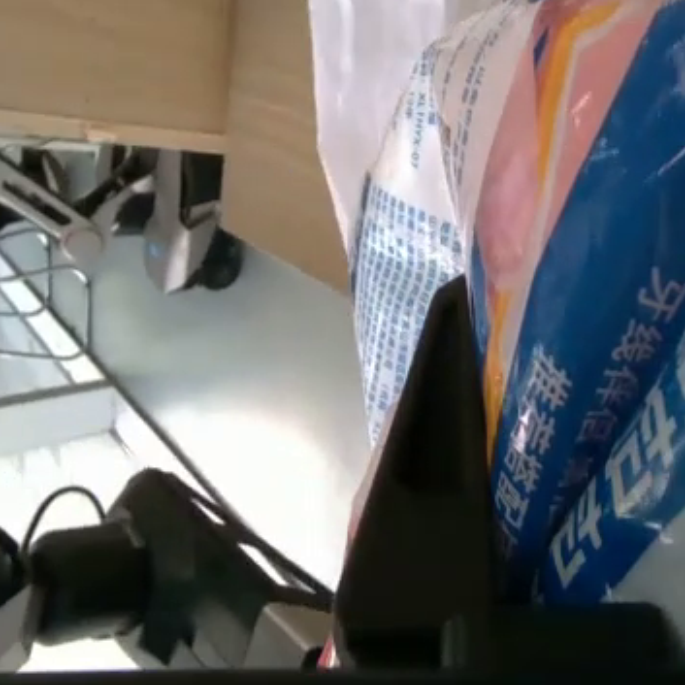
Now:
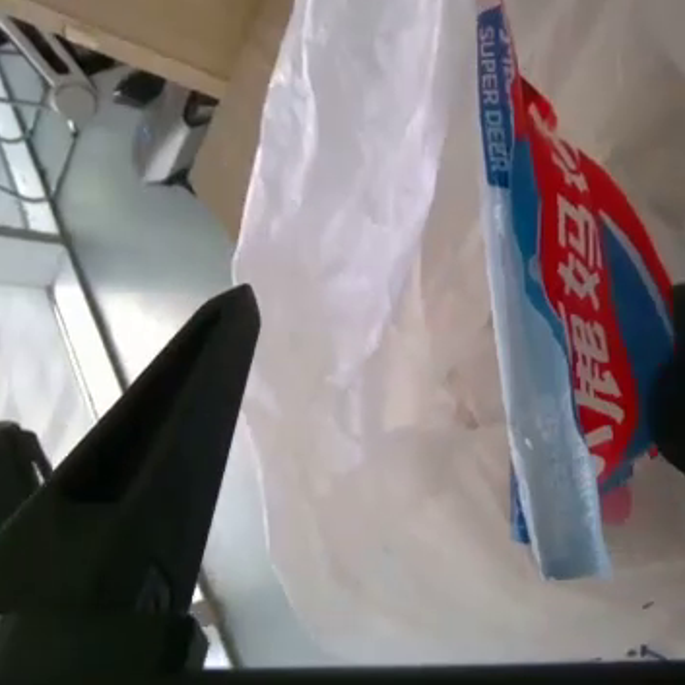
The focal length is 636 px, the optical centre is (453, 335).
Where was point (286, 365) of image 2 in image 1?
hidden
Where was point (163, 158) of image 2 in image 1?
[176, 265]
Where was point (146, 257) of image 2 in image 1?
[188, 366]
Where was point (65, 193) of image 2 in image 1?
[96, 340]
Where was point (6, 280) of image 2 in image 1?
[70, 436]
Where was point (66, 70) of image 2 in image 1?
[68, 220]
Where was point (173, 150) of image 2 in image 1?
[182, 254]
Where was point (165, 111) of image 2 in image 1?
[164, 223]
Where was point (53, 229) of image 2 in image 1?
[97, 376]
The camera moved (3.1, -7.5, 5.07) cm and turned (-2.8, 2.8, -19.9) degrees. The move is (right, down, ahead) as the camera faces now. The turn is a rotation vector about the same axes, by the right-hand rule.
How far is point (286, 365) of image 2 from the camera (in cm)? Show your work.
In image 1: hidden, so can't triangulate
Estimated depth ≈ 19.7 cm
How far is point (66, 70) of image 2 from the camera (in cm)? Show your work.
In image 1: (68, 220)
Lens distortion: small
With the camera's turn undone = (68, 220) rotated by (2.8, -2.8, 19.9) degrees = (90, 48)
Parallax in x = 90 - 66 = 24 px
Pixels from centre = 90 - 453 = -363 px
Depth = (focal length * move right - pixels from centre * move ahead) / parallax = (636 * 3.1 - (-363) * 5.07) / 24 = (1971.6 - (-1840.41)) / 24 = 3812.01 / 24 = 158.8 cm
